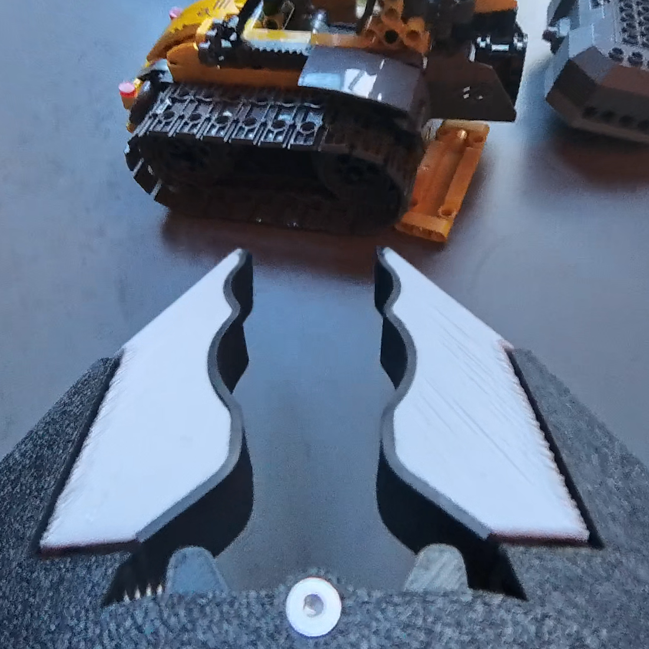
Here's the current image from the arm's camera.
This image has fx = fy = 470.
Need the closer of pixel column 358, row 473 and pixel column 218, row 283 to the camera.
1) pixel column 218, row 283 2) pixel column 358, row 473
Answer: 1)
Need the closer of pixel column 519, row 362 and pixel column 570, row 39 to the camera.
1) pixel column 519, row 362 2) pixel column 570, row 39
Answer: 1)
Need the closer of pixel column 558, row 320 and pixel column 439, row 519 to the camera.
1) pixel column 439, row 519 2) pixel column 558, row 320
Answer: 1)
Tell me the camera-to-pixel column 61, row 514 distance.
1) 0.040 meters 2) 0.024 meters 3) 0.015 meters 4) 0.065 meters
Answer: 4)
